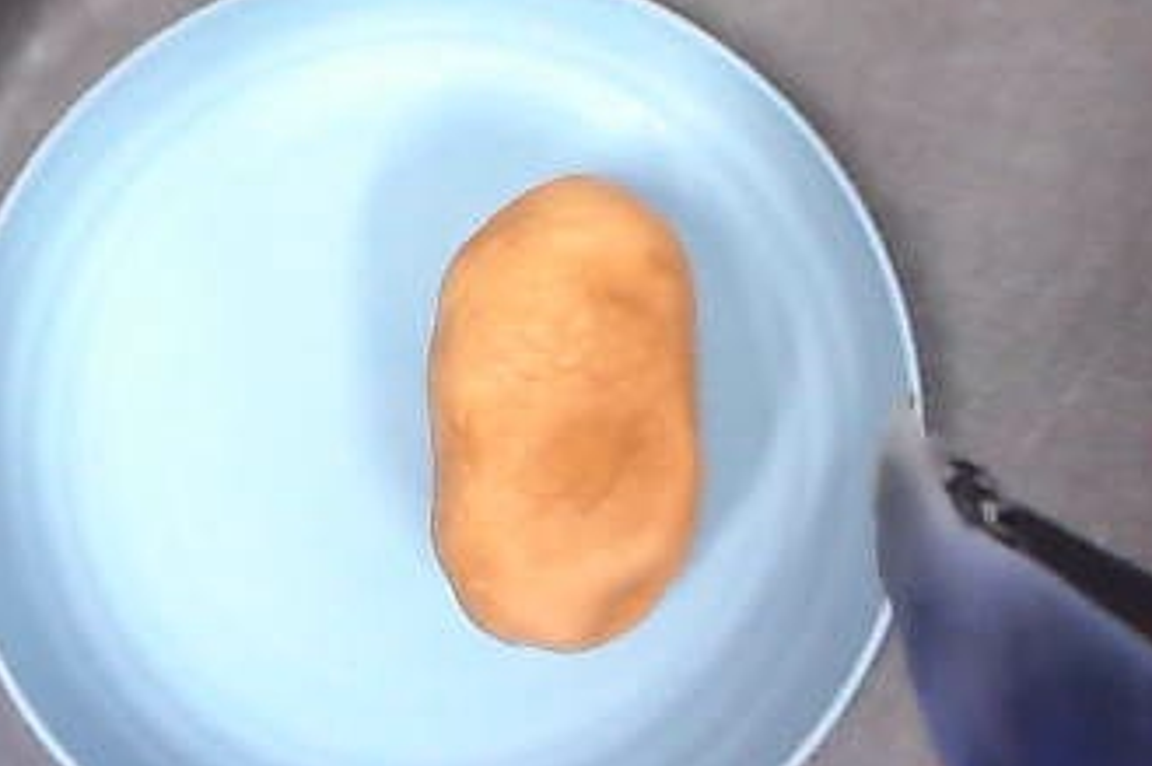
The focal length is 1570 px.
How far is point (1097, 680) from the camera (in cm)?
8.9
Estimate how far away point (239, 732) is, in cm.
32.5
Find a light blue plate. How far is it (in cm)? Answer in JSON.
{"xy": [183, 410], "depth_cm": 34.9}
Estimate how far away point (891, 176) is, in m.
0.35
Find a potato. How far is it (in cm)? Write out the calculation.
Pixel: (565, 445)
Opposite edges: (558, 180), (573, 648)
Size in the image = √((573 - 558)² + (648 - 180)²) = 468 px
Real size ≈ 8.9 cm
Distance from the camera = focal length · real size / size in the image = 1570 · 8.9 / 468 = 29.9 cm
